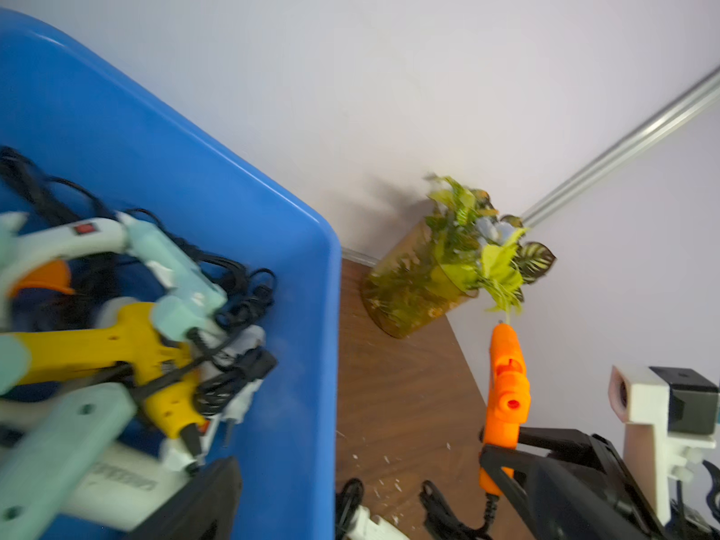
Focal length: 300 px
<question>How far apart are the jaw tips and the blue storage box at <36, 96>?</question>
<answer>0.373m</answer>
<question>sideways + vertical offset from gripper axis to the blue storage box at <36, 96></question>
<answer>left: 0.276m and up: 0.110m</answer>
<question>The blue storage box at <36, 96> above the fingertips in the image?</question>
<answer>yes</answer>
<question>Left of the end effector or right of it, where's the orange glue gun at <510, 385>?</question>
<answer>right</answer>
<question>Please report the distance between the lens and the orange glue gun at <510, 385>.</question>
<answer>0.226m</answer>
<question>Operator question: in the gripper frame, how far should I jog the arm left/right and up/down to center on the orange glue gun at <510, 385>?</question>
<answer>right: 0.099m and down: 0.072m</answer>
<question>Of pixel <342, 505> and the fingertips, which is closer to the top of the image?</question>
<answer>the fingertips</answer>
